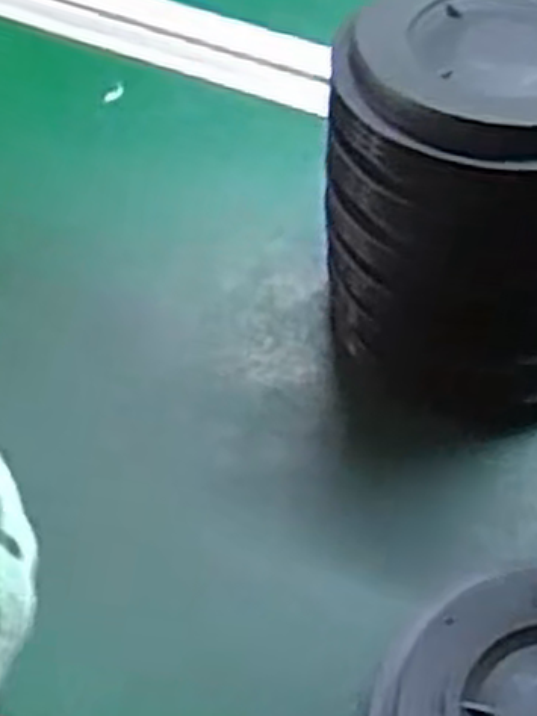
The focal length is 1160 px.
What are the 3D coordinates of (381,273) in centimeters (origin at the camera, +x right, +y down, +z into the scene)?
(4.3, -3.2, 43.8)

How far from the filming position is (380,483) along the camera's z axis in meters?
0.453

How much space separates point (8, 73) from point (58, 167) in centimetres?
6.7

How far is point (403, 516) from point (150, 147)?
0.224 metres

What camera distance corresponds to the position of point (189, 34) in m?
0.593

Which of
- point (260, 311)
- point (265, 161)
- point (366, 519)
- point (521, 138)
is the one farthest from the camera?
point (265, 161)

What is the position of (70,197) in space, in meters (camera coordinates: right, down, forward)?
(-0.091, -0.073, 0.532)

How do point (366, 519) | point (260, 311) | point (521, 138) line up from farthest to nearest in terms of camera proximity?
point (260, 311) > point (366, 519) > point (521, 138)

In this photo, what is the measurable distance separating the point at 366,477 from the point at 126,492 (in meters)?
0.094

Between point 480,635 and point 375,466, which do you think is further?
point 375,466

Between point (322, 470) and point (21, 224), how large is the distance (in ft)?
0.582

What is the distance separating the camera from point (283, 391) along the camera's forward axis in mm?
478

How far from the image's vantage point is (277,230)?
52.4 centimetres

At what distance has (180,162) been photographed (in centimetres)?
54.8

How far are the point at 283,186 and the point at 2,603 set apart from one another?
0.371m

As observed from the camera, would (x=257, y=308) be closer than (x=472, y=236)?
No

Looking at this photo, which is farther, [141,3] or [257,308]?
[141,3]

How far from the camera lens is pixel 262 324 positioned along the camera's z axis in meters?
0.494

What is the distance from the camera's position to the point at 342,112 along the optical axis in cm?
41.8

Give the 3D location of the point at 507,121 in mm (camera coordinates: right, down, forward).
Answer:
(78, -77, 381)

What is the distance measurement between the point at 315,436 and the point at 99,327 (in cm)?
10.2

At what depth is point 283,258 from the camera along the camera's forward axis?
518 mm

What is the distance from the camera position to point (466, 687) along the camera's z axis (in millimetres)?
383
